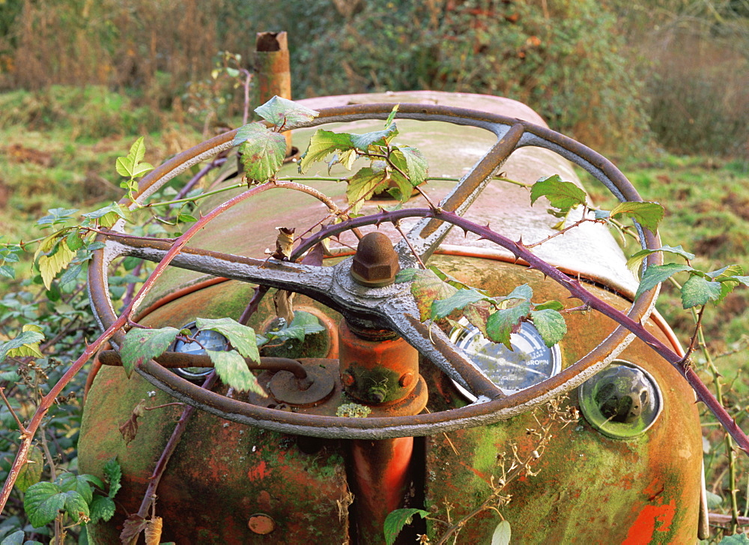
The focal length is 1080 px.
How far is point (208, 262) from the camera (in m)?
0.82
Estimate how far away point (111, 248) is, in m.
0.86
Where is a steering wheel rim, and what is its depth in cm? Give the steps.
Pixel: (422, 244)
Edges: (98, 320), (660, 244)
Size in pixels = √((660 - 98)² + (320 - 244)²) = 567 px
Physical size ≈ 42.8 cm
Distance from the camera = focal length × physical size / size in pixels = 1080 × 42.8 / 567 = 81.5 cm
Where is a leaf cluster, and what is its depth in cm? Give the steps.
Pixel: (380, 158)
Edges: (308, 148), (426, 175)
Size in pixels = √((426 - 308)² + (175 - 148)²) = 121 px
Physical size ≈ 9.5 cm
Distance from the camera = focal length × physical size / size in pixels = 1080 × 9.5 / 121 = 84.8 cm
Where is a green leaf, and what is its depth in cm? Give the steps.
Pixel: (647, 252)
Edges: (627, 262), (693, 253)
Size in pixels = √((693 - 627)² + (262 - 253)²) = 67 px
Physical size ≈ 4.9 cm
Distance from the camera = focal length × physical size / size in pixels = 1080 × 4.9 / 67 = 79.0 cm
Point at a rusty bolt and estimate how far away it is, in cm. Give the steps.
Pixel: (374, 261)
Edges: (372, 287), (377, 232)
Size in pixels = √((377 - 372)² + (287 - 232)²) = 55 px
Physical size ≈ 4.1 cm
Distance from the camera = focal length × physical size / size in pixels = 1080 × 4.1 / 55 = 80.5 cm
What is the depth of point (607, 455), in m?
0.92
